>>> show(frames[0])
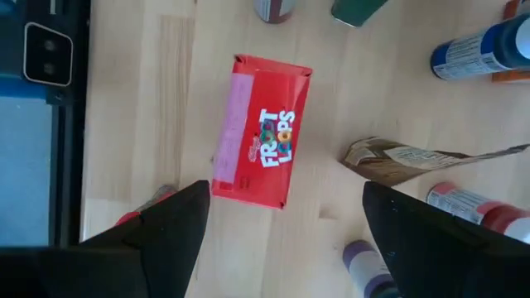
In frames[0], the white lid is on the right.
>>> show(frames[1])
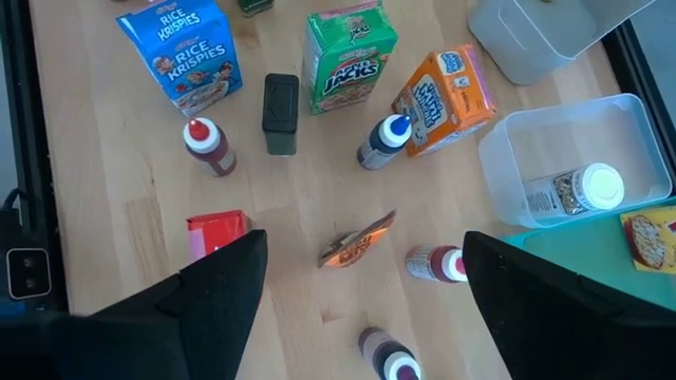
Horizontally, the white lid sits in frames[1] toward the left.
